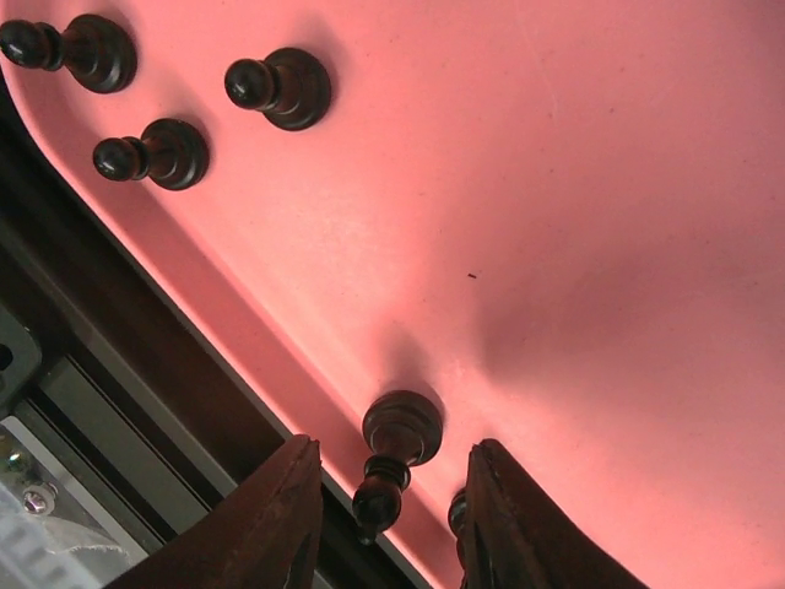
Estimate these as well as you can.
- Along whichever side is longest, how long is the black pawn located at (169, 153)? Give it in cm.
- about 2.4 cm
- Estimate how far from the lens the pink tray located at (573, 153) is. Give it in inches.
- about 3.6 in
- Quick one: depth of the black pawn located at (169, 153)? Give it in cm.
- about 10.3 cm
